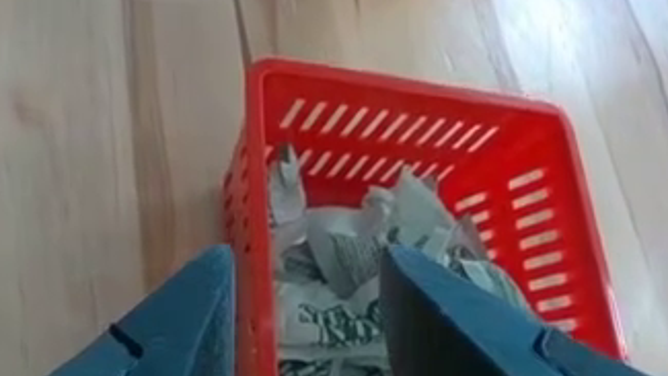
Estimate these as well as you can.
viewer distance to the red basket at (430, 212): 207 millimeters.
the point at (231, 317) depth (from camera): 91 millimeters.
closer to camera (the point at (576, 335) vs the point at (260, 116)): The point at (260, 116).
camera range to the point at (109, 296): 193 millimeters.
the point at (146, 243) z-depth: 204 millimeters.
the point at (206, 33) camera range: 241 millimeters.
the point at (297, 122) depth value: 201 millimeters.
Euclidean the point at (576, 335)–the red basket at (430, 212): 57 millimeters.
